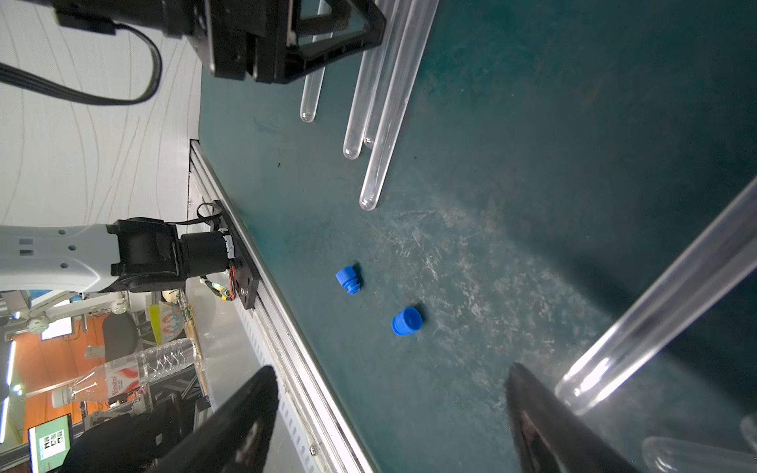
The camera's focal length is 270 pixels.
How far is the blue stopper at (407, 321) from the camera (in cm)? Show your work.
Physical size ≈ 2.1 cm
Opposite edges: (392, 329), (420, 315)
Size in the image = √((420 - 392)² + (329 - 315)²) = 31 px
Distance from the camera = focal length × physical size / size in the image = 270 × 2.1 / 31 = 18.3 cm
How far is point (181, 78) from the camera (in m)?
0.51
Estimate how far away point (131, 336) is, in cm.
133.1
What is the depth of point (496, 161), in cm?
14.5
